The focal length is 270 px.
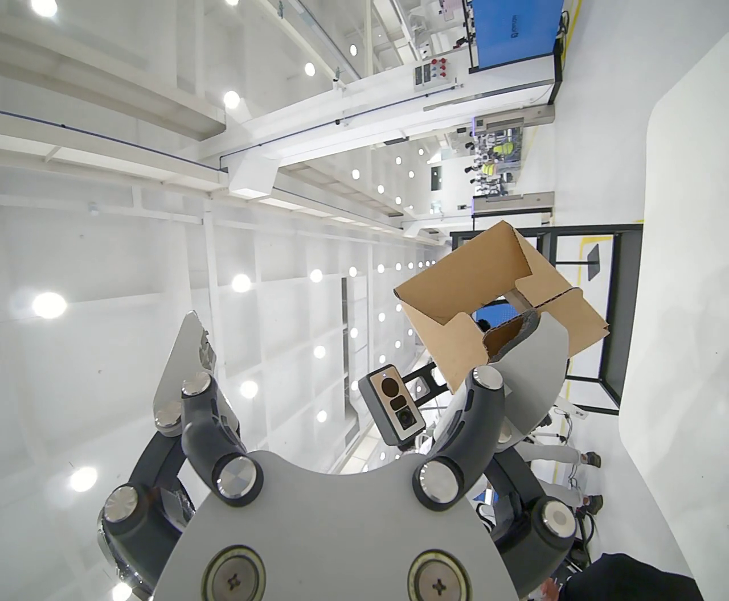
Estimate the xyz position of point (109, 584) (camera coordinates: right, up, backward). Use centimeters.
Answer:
(-243.1, -299.8, -263.0)

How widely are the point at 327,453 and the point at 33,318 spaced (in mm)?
4670

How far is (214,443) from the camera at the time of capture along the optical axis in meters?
0.070

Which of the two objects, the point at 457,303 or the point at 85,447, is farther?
the point at 85,447

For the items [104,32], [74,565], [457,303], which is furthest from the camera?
[74,565]

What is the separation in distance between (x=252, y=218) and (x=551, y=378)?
166.90 inches

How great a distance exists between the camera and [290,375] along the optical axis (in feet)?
14.659

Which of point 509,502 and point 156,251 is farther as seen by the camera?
point 156,251

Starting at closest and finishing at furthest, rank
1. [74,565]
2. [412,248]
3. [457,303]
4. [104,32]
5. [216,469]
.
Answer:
[216,469], [457,303], [104,32], [74,565], [412,248]

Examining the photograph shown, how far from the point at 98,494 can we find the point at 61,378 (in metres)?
1.276

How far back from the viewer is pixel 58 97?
220.5 cm

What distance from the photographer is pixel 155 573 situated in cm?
5.7

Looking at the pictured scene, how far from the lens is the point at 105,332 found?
8.945 feet

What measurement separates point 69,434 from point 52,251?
5.652 ft

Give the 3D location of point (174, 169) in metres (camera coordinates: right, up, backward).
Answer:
(-1.689, 1.306, -2.711)

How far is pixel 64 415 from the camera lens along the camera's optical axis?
2490 millimetres

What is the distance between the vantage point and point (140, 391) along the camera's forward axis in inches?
117.03

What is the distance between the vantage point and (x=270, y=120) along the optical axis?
3.378 meters

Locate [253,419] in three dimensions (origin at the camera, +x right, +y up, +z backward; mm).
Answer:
(-1303, -1736, -3980)

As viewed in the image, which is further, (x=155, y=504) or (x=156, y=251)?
(x=156, y=251)

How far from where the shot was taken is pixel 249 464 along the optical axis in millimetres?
61

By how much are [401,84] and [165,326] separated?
13.090 ft

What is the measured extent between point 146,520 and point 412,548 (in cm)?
6.1
